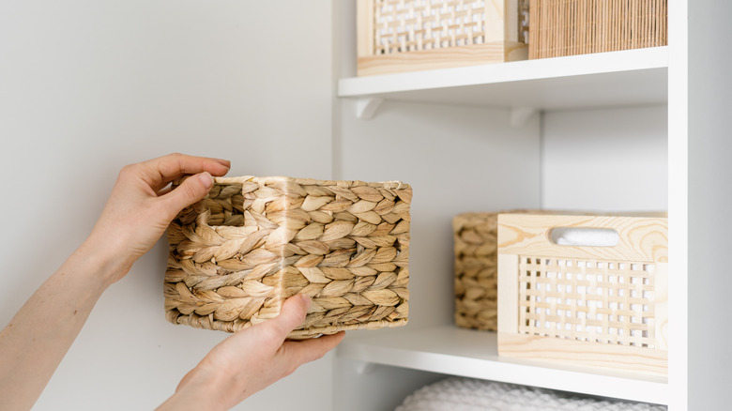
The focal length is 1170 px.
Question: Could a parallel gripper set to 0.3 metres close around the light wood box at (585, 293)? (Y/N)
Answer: Y

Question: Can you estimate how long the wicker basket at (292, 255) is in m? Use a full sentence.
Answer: Taking its longest dimension, the wicker basket at (292, 255) measures about 0.26 metres.

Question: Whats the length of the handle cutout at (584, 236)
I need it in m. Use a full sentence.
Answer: In real life, the handle cutout at (584, 236) is about 0.09 metres long.

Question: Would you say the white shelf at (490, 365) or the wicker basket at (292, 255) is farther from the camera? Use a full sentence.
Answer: When the white shelf at (490, 365) and the wicker basket at (292, 255) are compared by camera distance, the farther is the white shelf.

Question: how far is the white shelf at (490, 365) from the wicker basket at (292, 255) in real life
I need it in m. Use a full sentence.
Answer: The Euclidean distance from the wicker basket at (292, 255) to the white shelf at (490, 365) measures 0.34 metres.

